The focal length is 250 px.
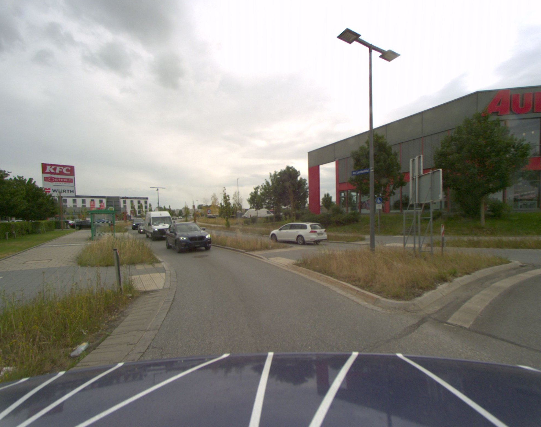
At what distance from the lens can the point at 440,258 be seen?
25.3ft

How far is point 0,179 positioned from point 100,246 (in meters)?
12.9

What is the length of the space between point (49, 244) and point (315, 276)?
19971mm

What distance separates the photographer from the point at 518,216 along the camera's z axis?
2011cm

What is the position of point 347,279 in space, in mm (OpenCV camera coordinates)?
(1958, 1686, 6262)

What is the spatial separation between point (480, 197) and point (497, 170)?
2.17 metres

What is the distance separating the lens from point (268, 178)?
39239 millimetres

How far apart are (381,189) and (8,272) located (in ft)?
83.5

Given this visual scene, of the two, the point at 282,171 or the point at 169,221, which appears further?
the point at 282,171

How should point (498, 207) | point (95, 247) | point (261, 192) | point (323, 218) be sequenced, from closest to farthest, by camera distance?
point (95, 247)
point (498, 207)
point (323, 218)
point (261, 192)

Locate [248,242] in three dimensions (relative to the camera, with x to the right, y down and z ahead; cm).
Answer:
(-118, 159, 1361)

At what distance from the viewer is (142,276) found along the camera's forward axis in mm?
8330

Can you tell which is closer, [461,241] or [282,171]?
[461,241]

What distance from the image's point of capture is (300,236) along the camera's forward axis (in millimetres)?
15984

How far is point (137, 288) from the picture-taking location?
673 cm

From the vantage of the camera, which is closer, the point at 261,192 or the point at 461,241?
the point at 461,241

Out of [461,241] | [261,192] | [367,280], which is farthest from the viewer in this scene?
[261,192]

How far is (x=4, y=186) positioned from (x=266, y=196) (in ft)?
87.8

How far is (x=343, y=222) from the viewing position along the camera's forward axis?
26.9 metres

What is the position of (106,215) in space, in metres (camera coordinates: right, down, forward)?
(-13.31, 0.16, 20.39)

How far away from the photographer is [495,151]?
52.8 feet

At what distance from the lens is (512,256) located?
1042 centimetres

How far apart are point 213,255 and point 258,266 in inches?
163
